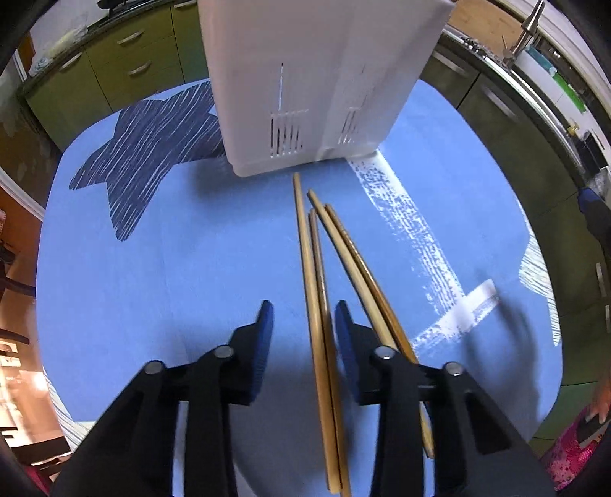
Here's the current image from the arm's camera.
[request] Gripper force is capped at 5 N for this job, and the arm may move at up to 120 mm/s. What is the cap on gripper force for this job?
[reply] 5 N
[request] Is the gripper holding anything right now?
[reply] No, it looks empty
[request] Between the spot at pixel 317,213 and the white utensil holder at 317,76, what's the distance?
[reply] 96 millimeters
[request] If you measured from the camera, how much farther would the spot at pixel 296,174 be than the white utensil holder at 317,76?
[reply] 75 millimeters
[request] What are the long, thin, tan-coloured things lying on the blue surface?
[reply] Wooden sticks, possibly chopsticks
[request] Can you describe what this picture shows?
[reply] A black two-fingered gripper is above a blue-covered table in a kitchen, with four thin wooden sticks lying in front of a white plastic container with slots.
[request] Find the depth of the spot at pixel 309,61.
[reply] 92 millimeters
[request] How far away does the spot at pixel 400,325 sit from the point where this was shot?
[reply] 146 millimeters
